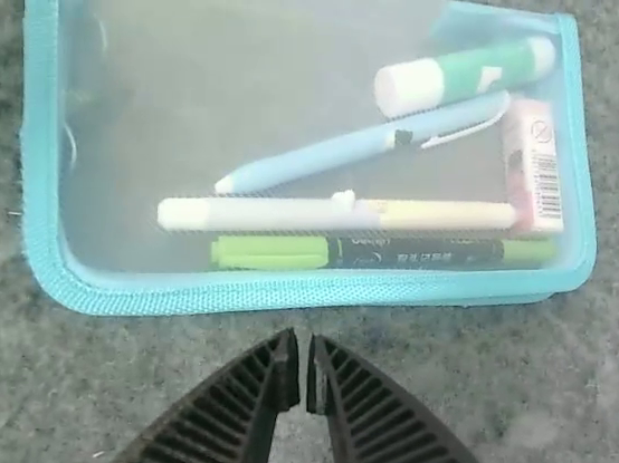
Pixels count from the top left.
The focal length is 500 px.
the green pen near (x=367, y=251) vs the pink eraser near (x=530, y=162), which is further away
The pink eraser is deeper.
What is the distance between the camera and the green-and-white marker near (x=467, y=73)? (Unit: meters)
Roughly 0.222 meters.
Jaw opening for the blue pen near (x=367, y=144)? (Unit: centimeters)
1.3 centimeters or so.
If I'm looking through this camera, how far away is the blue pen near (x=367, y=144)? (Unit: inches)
8.2 inches from the camera.
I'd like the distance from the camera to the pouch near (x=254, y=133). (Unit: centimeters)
About 20.1 centimeters from the camera.
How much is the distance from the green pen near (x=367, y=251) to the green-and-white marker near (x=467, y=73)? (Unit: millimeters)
It's about 96 millimeters.
